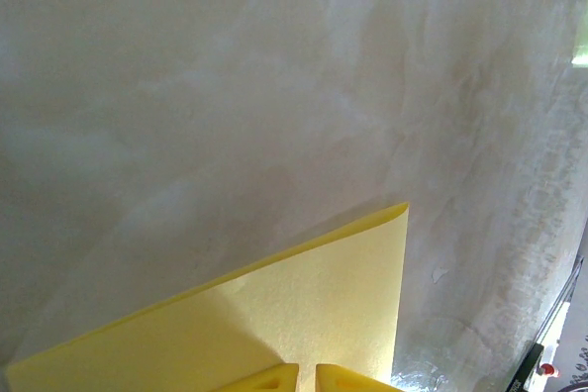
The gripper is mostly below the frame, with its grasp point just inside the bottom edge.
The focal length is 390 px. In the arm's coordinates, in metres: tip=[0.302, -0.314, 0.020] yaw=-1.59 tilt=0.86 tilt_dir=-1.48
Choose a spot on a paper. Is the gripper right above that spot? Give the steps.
Paper: at (318, 302)
Where the gripper would land: (293, 374)
Gap right in the image ~ 0.008 m
Gap up in the image ~ 0.017 m
Image right, in the arm's axes = (cos(yaw), sin(yaw)) = (cos(-1.59), sin(-1.59)) = (-0.019, -1.000)
Image up, in the arm's axes = (-sin(yaw), cos(yaw)) = (1.000, -0.019)
Move = gap right * image right + gap up * image up = 0.008 * (-0.019, -1.000) + 0.017 * (1.000, -0.019) = (0.017, -0.008) m
Target = tip + move = (0.302, -0.314) + (0.017, -0.008) = (0.319, -0.322) m
Distance to move = sqrt(0.017**2 + (-0.008)**2) = 0.019 m
Lined up (within 0.02 m)? 0.019 < 0.02, so yes
